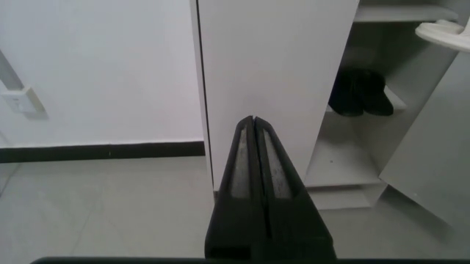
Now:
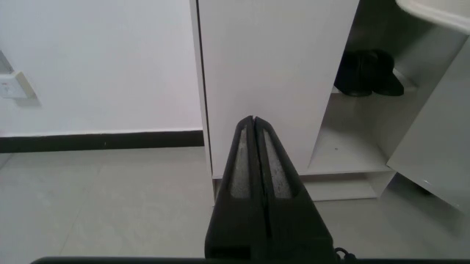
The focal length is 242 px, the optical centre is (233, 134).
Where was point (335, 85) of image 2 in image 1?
[330, 101]
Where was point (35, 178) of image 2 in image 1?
[42, 187]
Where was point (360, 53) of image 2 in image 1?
[353, 73]
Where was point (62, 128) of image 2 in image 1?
[69, 139]
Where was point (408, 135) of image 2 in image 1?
[398, 151]
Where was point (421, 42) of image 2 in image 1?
[410, 64]
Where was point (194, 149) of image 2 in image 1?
[195, 160]
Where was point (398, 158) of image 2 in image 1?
[390, 171]
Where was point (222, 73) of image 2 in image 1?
[224, 99]
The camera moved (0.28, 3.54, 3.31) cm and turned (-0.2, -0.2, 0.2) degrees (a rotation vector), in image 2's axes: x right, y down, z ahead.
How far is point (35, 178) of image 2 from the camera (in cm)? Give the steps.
In image 1: (42, 187)
Lens distortion: small
Corrected for the turn = (42, 187) rotated by (0.2, 0.2, -0.2) degrees = (44, 187)
Shift in x = 44 - 35 = 9 px, too small to triangulate
Depth ~ 75.4 cm
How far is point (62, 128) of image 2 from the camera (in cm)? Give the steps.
In image 1: (69, 139)
Lens distortion: small
Corrected for the turn = (69, 139) rotated by (0.2, 0.2, -0.2) degrees = (70, 139)
Shift in y = 139 - 128 = 11 px
Pixels from centre = 139 - 134 = 5 px
Depth = (focal length * move down - pixels from centre * move ahead) / shift = (242 * 3.54 - 5 * 3.31) / 11 = (856.68 - 16.55) / 11 = 840.13 / 11 = 76.4 cm
